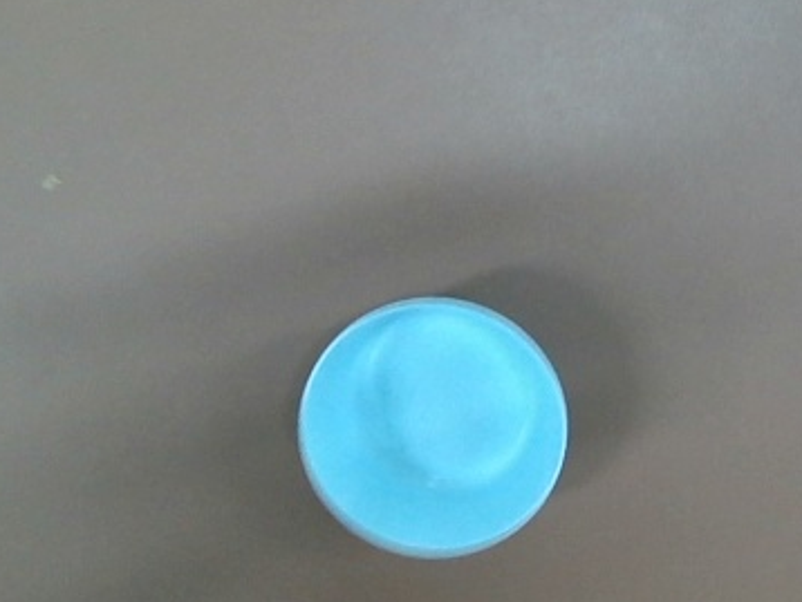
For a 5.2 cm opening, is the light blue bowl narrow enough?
no
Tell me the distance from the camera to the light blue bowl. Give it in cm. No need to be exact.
43 cm
